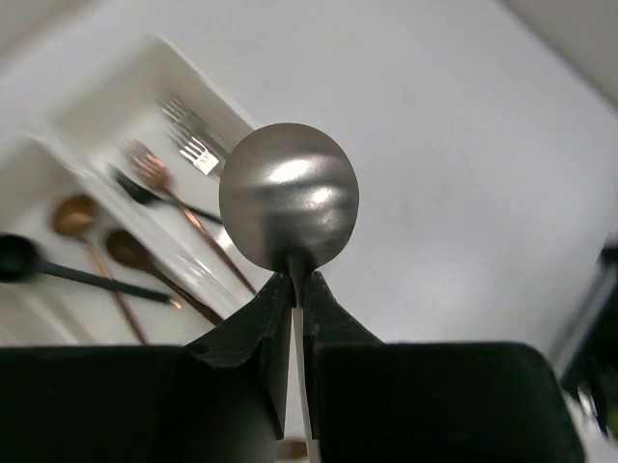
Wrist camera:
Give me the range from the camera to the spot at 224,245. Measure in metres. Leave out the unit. 0.41
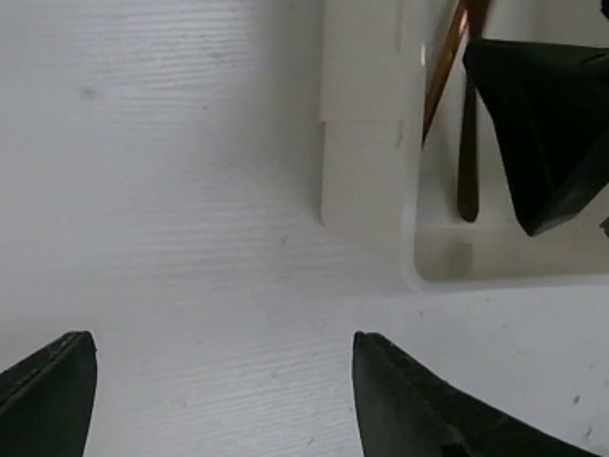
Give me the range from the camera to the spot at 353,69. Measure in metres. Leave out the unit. 0.30
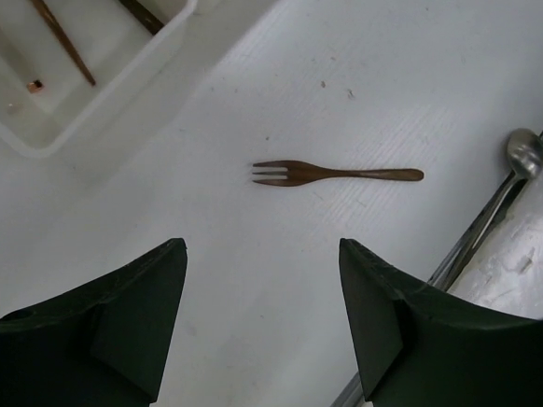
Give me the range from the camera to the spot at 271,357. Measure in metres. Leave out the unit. 0.34
